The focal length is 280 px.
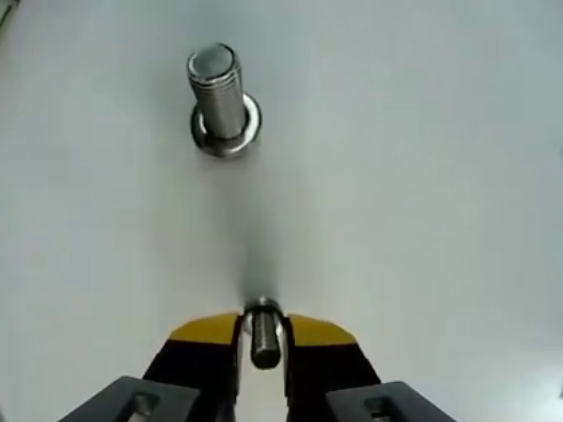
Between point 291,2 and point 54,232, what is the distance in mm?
229

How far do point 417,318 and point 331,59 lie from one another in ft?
0.550

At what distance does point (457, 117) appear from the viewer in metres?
0.167

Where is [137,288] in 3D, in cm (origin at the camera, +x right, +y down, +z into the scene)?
(-7.6, 4.3, 13.5)

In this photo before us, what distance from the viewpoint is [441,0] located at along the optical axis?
0.622ft

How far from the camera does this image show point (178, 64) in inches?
6.10

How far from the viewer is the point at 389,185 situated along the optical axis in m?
0.155

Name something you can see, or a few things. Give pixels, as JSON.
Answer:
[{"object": "small bolt", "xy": [266, 339]}]

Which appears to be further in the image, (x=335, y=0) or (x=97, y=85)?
(x=335, y=0)

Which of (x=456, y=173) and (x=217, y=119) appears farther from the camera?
(x=456, y=173)

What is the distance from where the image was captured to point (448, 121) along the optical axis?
16.6 centimetres

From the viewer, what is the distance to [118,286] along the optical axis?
0.134m

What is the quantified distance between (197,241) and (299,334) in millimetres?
75

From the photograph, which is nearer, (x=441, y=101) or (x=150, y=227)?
(x=150, y=227)

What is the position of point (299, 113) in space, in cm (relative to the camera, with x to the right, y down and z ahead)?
(1.1, -5.6, 15.6)

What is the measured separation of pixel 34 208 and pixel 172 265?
0.353ft

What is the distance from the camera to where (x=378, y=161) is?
15.6cm

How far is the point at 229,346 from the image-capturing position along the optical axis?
0.267 ft
